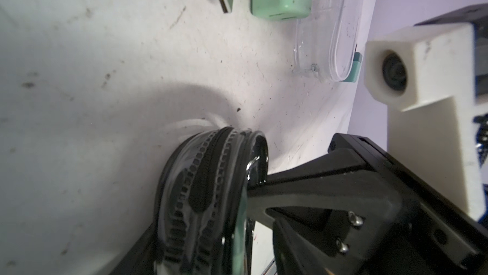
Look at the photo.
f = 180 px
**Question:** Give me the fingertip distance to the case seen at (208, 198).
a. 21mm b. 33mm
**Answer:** b

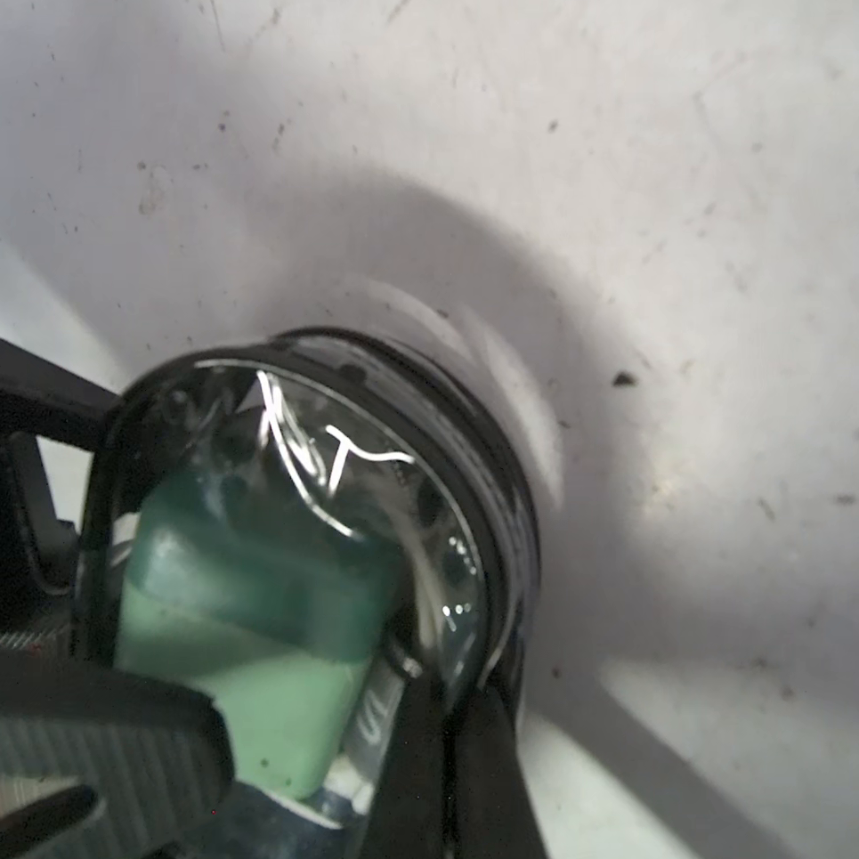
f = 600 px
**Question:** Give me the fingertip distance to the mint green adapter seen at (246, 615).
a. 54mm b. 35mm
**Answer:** b

